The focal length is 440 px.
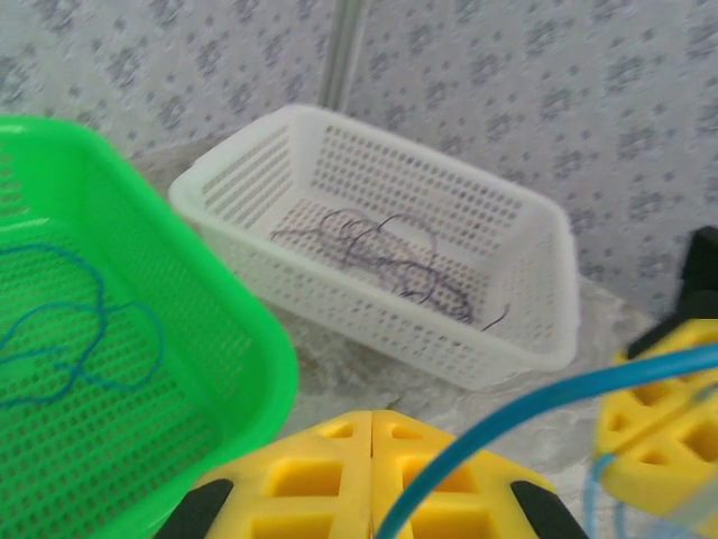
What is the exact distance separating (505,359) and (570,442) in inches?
5.45

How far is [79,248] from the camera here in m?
0.41

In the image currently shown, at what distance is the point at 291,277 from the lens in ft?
1.19

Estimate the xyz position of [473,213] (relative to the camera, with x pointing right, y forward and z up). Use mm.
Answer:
(131, 528, 67)

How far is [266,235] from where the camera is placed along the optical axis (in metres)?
0.49

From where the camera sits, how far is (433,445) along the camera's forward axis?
0.242ft

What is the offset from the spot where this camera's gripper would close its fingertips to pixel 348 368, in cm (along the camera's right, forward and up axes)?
(-1.6, 30.4, -5.4)

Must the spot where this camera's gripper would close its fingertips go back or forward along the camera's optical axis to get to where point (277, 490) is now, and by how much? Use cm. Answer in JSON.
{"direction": "back", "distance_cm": 2.5}

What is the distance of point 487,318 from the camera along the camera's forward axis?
477 mm

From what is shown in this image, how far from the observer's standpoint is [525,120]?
2.083ft

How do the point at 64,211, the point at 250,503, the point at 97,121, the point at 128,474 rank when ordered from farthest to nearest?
the point at 97,121, the point at 64,211, the point at 128,474, the point at 250,503

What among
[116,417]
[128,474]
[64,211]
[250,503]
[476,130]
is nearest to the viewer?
[250,503]

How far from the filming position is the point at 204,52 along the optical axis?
1.860ft

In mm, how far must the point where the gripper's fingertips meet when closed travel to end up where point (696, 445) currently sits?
102

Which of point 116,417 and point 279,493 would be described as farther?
point 116,417

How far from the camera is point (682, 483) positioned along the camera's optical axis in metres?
0.12

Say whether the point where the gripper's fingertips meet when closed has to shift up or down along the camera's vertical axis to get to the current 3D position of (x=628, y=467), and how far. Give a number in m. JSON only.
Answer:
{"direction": "down", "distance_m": 0.022}

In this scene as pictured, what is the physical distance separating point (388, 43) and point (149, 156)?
16.28 inches

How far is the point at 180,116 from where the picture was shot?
0.59m

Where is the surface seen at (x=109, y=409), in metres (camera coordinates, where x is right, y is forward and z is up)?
(-0.183, 0.313, -0.100)

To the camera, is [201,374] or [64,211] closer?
[201,374]

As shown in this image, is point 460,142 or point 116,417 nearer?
point 116,417

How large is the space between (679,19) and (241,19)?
1.733ft

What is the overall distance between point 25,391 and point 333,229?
0.33m

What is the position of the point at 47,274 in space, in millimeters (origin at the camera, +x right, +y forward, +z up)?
(-277, 381, -4)

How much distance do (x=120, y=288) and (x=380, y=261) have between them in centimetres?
26.3
